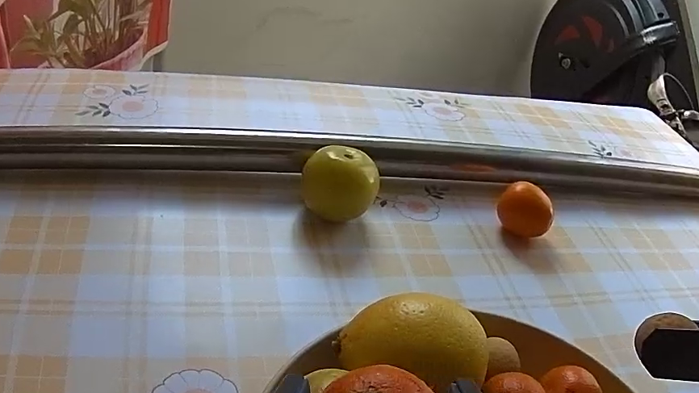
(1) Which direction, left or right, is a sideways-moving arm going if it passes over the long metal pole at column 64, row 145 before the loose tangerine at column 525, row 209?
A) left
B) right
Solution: B)
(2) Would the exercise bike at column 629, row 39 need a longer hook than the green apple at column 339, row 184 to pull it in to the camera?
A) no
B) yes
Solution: B)
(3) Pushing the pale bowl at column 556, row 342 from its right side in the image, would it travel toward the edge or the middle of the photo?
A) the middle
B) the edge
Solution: A)
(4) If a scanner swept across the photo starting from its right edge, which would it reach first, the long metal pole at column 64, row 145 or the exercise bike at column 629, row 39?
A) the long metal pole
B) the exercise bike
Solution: B)
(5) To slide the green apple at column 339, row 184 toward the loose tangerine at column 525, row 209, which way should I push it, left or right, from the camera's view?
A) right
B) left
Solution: A)
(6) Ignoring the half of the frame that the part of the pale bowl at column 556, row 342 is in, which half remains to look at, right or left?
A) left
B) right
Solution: A)
